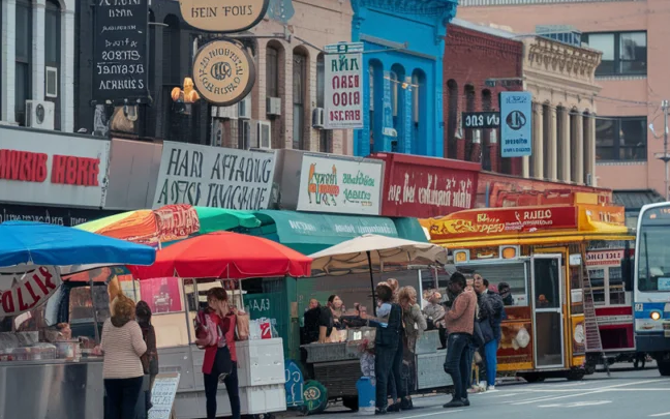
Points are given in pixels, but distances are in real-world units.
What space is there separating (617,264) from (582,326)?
2.75 m

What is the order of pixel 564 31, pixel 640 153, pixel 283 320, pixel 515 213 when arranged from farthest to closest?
pixel 640 153 > pixel 564 31 > pixel 515 213 > pixel 283 320

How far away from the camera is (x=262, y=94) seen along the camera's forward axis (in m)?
36.5

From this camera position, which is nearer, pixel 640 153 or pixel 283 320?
pixel 283 320

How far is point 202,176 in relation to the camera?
33.7 m

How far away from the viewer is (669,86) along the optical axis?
6393 cm

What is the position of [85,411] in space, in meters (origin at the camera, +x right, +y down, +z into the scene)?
(-2.76, 2.23, 19.76)

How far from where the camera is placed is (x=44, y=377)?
19.0m

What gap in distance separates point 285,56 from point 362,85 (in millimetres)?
1787

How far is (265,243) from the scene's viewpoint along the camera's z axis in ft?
77.2

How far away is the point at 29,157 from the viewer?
94.1 ft

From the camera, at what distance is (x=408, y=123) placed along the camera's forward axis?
4278cm

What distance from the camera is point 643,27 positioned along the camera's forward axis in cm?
6460

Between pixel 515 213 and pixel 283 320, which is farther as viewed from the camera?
pixel 515 213

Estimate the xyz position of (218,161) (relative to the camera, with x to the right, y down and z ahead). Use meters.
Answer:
(-2.23, -0.91, 34.20)

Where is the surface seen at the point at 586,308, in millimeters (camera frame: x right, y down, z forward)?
(4631, 1825, 32909)

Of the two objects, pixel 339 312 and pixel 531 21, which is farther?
pixel 531 21

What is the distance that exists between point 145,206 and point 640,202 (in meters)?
33.8

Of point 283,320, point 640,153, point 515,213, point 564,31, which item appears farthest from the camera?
point 640,153

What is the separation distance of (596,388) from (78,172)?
929 cm

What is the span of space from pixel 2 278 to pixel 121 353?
5.99 feet

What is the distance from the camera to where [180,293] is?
23.4 metres

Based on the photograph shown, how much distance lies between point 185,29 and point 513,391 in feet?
31.8
